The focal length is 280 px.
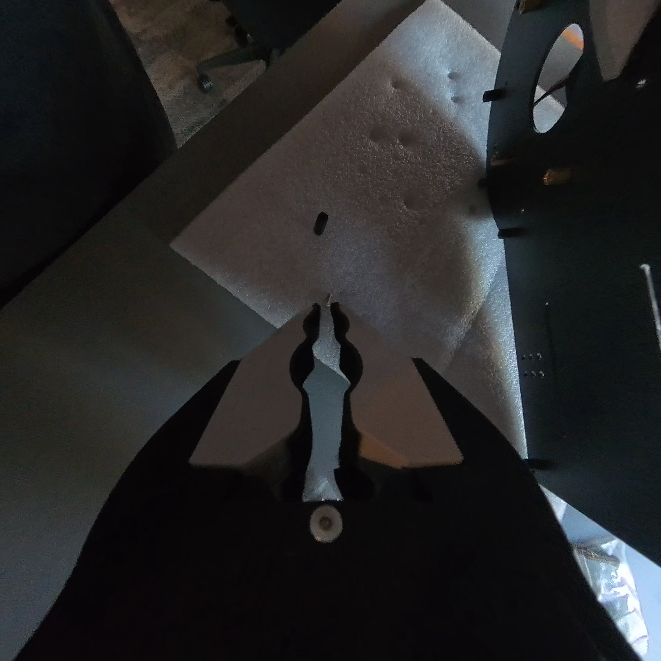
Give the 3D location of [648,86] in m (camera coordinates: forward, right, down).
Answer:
(0.090, 0.103, -0.079)

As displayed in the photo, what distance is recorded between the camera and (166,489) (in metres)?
0.059

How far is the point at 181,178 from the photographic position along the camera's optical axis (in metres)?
0.165

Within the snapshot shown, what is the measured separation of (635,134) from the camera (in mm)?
95

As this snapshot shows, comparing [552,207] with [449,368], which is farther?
[449,368]

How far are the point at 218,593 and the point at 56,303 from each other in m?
0.163

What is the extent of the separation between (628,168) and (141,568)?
17.5cm

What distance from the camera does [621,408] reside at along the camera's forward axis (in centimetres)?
10.6

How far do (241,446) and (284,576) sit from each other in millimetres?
30

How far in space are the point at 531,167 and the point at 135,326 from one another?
0.233 meters

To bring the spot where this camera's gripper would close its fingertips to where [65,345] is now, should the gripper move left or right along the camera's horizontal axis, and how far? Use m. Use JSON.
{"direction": "left", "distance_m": 0.129}

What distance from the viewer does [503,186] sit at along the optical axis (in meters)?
0.186

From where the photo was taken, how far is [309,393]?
0.156 m

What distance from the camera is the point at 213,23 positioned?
4.620ft

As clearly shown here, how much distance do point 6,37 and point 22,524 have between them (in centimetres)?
19.7

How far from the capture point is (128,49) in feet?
0.566

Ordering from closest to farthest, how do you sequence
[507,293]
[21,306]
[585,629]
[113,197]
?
1. [585,629]
2. [21,306]
3. [113,197]
4. [507,293]

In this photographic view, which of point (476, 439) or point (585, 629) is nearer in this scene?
point (585, 629)

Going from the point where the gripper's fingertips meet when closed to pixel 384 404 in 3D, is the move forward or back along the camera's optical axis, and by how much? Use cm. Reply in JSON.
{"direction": "back", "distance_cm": 7.4}

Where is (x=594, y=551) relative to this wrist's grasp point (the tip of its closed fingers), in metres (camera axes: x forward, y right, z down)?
(0.020, 0.166, 0.151)

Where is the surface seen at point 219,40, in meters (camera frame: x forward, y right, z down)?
(1.398, -0.560, -1.464)

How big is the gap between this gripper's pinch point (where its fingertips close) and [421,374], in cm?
7.6

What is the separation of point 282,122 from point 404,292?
141 millimetres

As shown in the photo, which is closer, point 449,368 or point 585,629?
point 585,629

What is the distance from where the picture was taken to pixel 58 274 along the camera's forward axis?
142mm

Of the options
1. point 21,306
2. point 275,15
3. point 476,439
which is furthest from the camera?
point 275,15

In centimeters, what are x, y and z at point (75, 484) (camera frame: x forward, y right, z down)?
(12.6, -11.6, 7.0)
